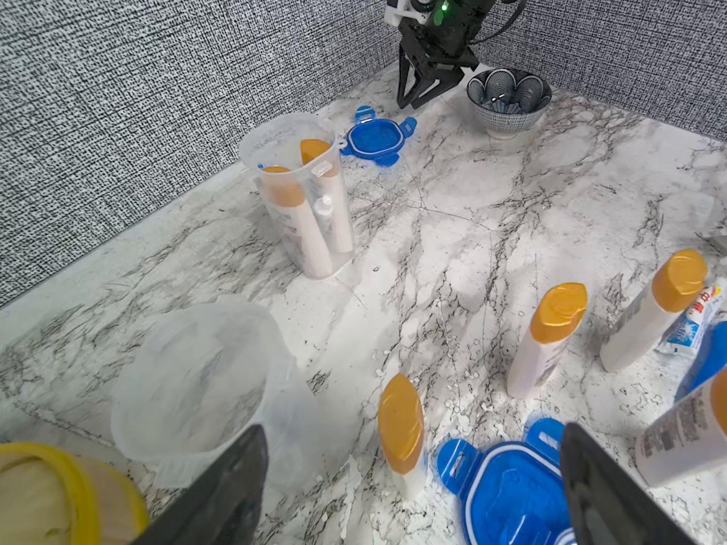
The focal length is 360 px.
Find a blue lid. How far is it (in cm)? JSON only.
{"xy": [377, 138], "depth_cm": 50.8}
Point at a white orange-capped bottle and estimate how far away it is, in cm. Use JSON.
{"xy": [722, 423], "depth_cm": 18.6}
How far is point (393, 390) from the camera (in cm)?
18.6
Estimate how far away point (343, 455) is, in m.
0.271
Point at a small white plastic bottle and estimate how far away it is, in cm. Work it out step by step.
Position in the image: (559, 314)
Edge pixels: (528, 330), (564, 349)
Apparent span = sqrt((564 - 528)^2 + (349 - 330)^2) = 41 px
Actual span ≈ 2.4 cm
Distance = focal length * actual span / apparent span = 360 * 2.4 / 41 = 21.1 cm
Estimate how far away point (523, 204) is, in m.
0.428
